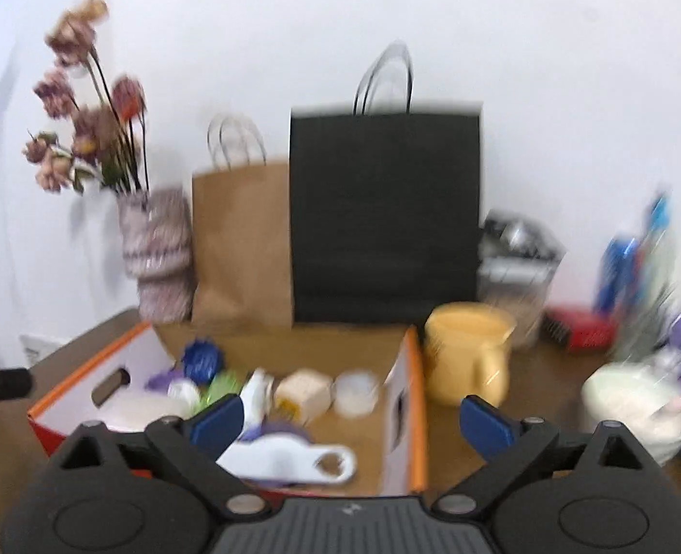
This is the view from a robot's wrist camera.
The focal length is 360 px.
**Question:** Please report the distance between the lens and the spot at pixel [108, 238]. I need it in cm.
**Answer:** About 71 cm.

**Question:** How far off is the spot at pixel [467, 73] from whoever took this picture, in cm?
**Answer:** 47 cm or so.

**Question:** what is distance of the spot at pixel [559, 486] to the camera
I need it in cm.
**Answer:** It's roughly 5 cm from the lens.

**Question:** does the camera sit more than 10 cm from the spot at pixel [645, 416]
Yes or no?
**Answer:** Yes

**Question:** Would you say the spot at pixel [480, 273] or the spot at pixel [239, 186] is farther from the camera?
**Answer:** I'd go with the spot at pixel [239, 186].

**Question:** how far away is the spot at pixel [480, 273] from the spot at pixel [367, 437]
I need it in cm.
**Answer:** Just about 26 cm.

